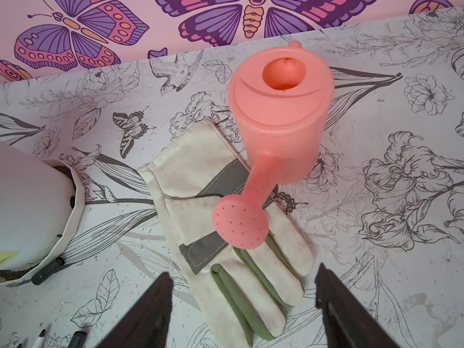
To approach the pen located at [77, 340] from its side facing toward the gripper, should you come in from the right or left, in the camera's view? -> right
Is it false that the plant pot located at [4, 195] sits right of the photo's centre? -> yes
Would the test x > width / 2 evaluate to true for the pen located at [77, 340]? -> no
